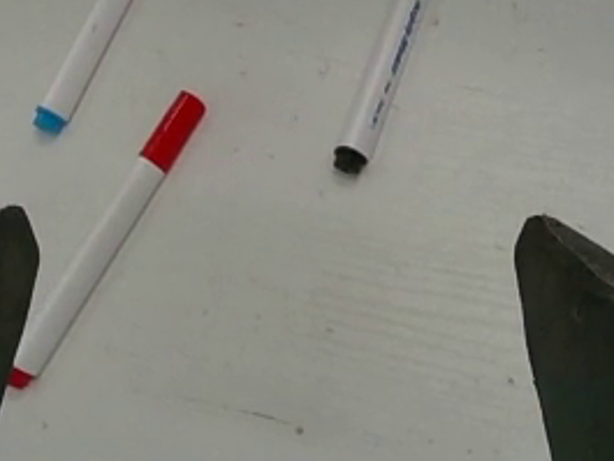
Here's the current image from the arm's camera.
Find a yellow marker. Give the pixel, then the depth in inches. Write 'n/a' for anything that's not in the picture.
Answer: n/a
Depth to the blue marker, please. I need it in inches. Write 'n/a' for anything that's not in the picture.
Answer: 14.0 inches
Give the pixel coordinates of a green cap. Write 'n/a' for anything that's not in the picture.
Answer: n/a
